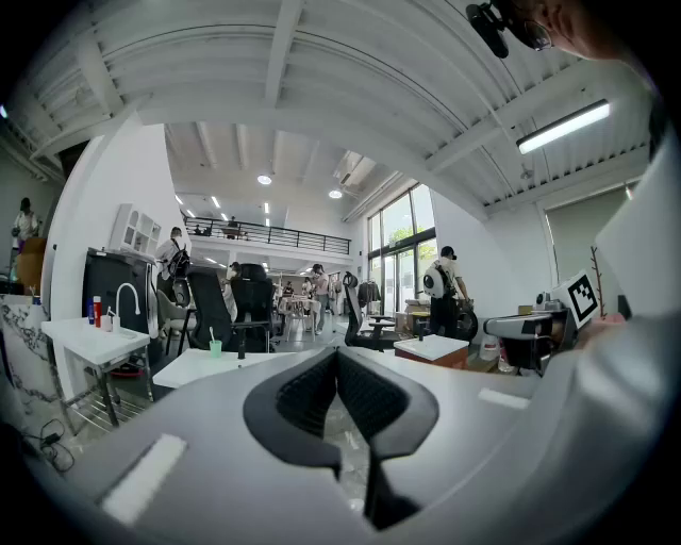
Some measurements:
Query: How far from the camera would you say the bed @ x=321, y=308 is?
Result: Bed not visible.
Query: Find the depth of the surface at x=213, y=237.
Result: Roughly 517 centimeters.
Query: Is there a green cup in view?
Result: Yes.
